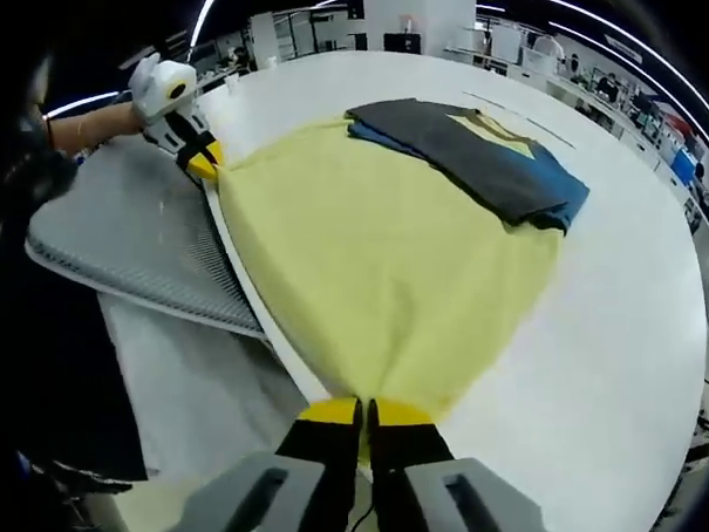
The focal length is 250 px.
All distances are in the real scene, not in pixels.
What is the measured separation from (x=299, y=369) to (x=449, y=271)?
113 millimetres

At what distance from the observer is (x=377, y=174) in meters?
0.23

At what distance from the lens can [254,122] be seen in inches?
15.36

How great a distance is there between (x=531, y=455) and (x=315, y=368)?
14.2 cm

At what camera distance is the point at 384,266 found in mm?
160

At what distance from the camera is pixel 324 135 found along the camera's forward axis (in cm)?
30.1

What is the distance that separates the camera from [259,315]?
0.539ft

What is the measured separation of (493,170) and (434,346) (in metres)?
0.21

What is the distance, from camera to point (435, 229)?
17.8 cm

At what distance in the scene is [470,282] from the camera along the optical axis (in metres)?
0.15

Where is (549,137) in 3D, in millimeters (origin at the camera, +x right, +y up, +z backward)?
(353, 245, -305)

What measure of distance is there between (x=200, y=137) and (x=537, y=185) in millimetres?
401

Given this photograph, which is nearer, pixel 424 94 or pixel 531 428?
pixel 531 428

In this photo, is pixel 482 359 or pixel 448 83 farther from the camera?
pixel 448 83

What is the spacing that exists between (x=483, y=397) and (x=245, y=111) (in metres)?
0.65

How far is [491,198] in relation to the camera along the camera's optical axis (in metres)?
0.20

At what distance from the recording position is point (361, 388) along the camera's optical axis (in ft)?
0.38

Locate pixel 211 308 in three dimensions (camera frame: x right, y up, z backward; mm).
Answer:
(-95, -27, -144)

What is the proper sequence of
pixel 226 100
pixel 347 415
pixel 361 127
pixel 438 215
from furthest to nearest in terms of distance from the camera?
pixel 226 100 > pixel 361 127 > pixel 438 215 > pixel 347 415

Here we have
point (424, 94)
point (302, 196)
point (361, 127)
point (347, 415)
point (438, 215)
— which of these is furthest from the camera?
point (424, 94)

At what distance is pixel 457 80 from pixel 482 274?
27.39 inches

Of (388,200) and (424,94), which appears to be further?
(424,94)

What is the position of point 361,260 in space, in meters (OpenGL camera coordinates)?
(0.005, 0.003, -0.165)
